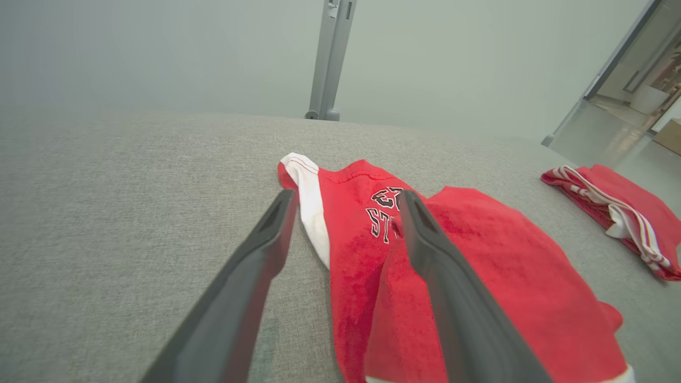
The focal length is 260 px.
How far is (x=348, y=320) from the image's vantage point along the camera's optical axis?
14.8cm

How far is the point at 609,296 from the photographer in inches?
9.19

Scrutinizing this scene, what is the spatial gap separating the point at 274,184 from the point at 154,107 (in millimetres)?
540

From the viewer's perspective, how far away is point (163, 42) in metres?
0.520

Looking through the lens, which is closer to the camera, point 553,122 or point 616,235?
point 616,235

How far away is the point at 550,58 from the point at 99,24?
1.218 metres

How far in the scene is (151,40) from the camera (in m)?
0.512

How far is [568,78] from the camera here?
2.951 feet

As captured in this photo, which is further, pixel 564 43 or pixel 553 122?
pixel 553 122

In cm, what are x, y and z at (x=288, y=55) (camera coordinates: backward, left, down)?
(-60.6, 12.8, -29.6)

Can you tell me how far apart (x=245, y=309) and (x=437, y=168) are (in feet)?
1.018

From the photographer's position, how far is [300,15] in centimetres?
56.2

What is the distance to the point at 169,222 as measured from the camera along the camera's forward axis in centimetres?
18.9

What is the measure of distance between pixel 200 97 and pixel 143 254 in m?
0.547

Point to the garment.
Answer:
(514, 277)

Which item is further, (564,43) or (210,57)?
(564,43)

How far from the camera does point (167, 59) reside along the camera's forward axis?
541 mm

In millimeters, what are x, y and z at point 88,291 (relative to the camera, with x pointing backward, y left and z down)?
(-142, 149, 65)
